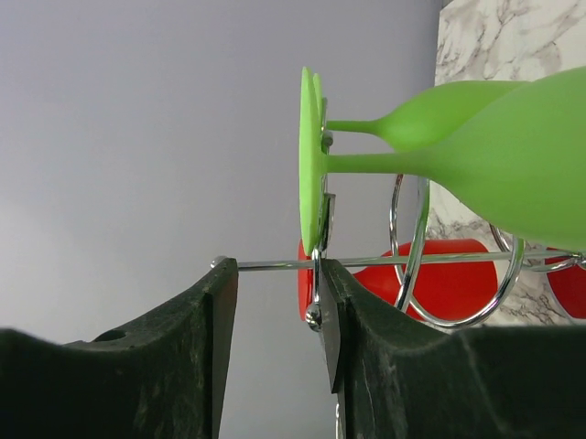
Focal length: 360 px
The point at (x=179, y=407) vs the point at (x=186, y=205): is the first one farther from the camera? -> No
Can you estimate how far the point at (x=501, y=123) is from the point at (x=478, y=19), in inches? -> 17 inches
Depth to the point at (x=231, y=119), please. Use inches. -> 24 inches
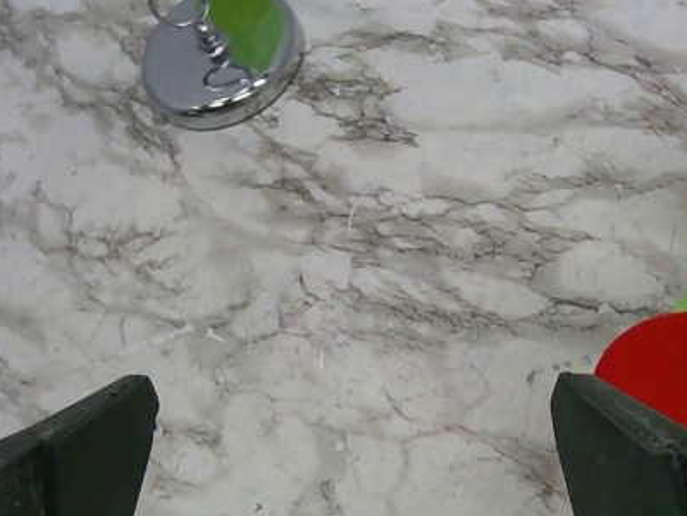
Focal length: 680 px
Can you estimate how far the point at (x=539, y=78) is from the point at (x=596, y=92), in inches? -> 2 inches
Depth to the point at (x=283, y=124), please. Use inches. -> 22 inches
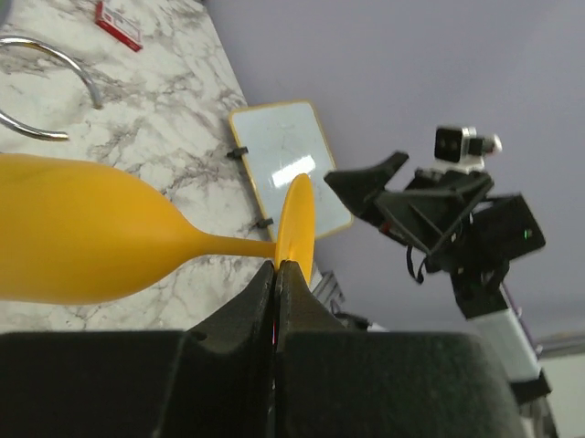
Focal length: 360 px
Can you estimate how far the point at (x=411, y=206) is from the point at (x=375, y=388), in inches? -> 13 inches
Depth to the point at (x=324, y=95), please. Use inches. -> 33 inches
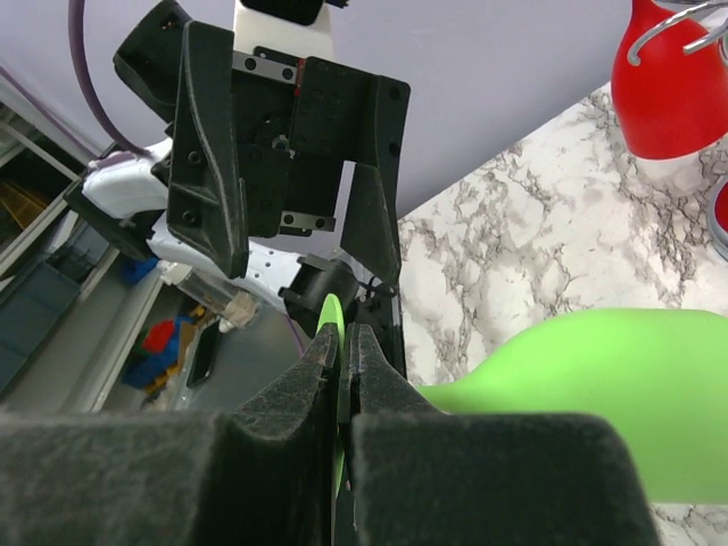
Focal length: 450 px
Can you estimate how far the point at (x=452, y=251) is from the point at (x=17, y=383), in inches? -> 79 inches
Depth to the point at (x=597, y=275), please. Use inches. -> 17 inches
